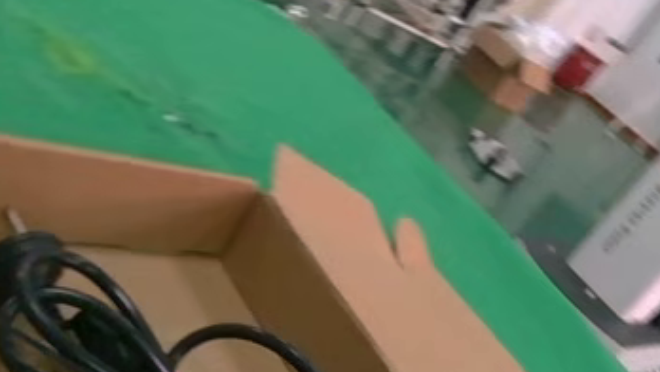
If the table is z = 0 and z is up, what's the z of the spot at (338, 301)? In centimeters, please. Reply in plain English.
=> It's 4.6 cm up.
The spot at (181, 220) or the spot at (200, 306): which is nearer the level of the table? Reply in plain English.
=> It's the spot at (200, 306).
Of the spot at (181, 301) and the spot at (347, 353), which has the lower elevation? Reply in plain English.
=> The spot at (181, 301) is lower.
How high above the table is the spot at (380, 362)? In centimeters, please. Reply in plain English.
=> Its height is 4.7 cm.
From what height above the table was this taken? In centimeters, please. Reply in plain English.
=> The camera is at 23.8 cm.
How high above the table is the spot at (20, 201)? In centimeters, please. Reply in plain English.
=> Its height is 2.7 cm.
